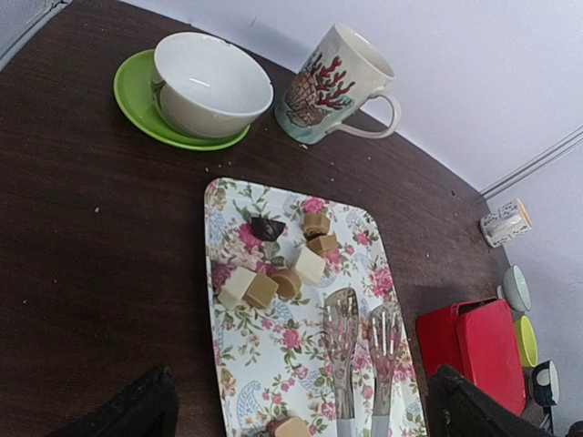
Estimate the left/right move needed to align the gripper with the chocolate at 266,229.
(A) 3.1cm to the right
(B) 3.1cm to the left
B
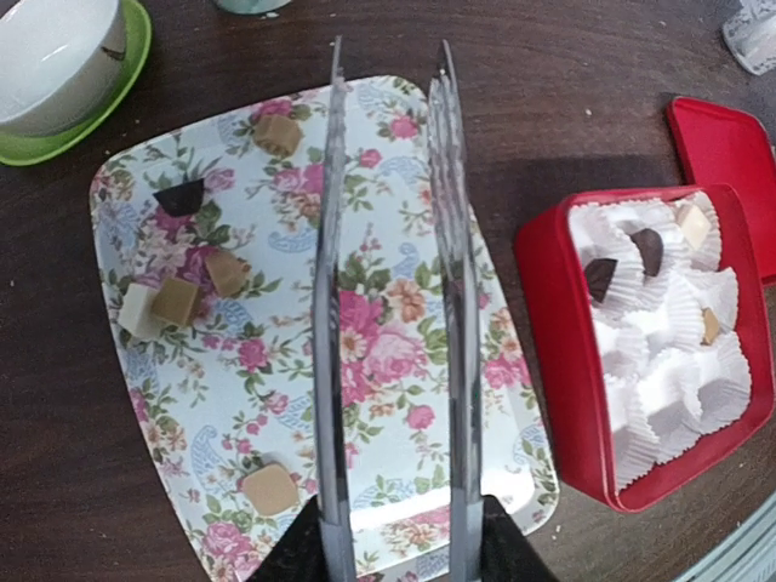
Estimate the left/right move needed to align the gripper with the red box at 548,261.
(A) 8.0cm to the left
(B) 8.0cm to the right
B
